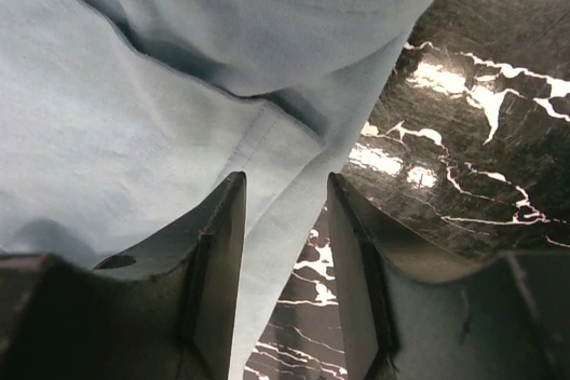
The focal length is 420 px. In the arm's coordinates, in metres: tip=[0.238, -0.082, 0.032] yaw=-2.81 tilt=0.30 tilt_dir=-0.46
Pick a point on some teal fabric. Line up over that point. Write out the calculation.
Teal fabric: pixel (160, 29)
Going straight down, the gripper lands at: (293, 156)
Gap right in the image ≈ -0.043 m
Gap up in the image ≈ 0.050 m
Image right, in the arm's axes = (cos(yaw), sin(yaw)) = (cos(-2.81), sin(-2.81)) = (-0.946, -0.326)
Image up, in the arm's axes = (-sin(yaw), cos(yaw)) = (0.326, -0.946)
Move = gap right × image right + gap up × image up = -0.043 × (-0.946, -0.326) + 0.050 × (0.326, -0.946) = (0.057, -0.033) m
Goal = tip + move = (0.238, -0.082) + (0.057, -0.033) = (0.295, -0.115) m
Length of the move = √(0.057² + (-0.033)²) = 0.066 m
Lined up to begin with (within 0.02 m)? 0.066 ≥ 0.02, so no
